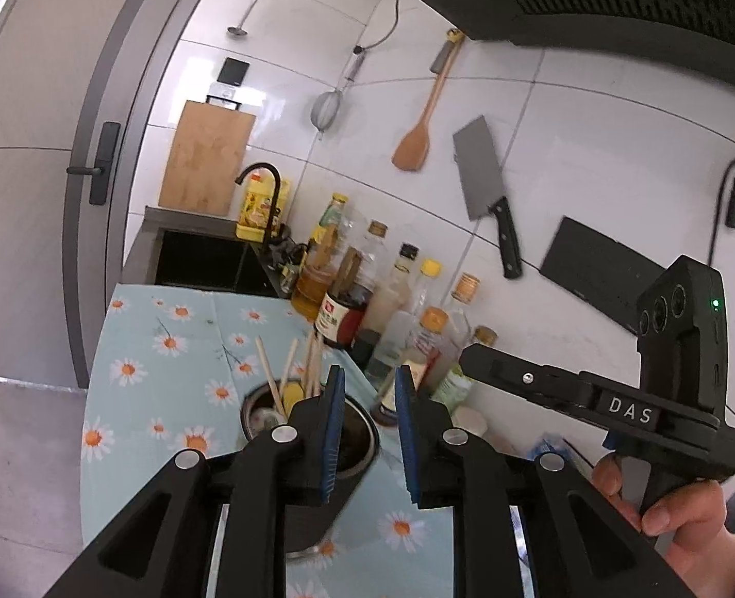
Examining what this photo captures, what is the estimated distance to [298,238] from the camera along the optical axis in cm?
103.9

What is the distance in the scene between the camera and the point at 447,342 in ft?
1.50

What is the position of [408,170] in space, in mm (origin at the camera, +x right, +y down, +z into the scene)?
(85, -269, 624)

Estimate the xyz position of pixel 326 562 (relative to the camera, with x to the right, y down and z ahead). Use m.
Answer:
(-0.043, 0.268, 0.240)

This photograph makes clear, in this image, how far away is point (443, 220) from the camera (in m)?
0.55

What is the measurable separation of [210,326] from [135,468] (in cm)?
32.4

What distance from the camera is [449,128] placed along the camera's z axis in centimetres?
54.6

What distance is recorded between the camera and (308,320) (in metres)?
0.70

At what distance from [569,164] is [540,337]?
0.25 metres

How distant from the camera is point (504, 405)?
16.68 inches

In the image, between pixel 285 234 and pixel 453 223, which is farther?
pixel 285 234

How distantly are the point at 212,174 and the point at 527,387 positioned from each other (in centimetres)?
107.0

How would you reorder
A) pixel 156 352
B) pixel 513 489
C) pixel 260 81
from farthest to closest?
pixel 260 81
pixel 156 352
pixel 513 489

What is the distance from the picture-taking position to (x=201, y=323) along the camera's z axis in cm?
52.8

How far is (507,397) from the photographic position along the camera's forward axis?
422mm

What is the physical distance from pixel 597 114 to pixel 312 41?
3.150 ft

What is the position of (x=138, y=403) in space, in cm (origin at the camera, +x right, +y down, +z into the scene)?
(-29.6, 13.4, 31.7)

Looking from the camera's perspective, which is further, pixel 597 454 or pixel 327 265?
pixel 327 265

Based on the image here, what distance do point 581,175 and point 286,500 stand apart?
0.48 m

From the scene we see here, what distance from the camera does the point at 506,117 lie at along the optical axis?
1.450ft

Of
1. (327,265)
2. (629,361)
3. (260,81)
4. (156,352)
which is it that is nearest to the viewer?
(629,361)

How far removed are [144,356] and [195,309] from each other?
179 millimetres

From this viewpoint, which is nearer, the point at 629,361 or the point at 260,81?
the point at 629,361
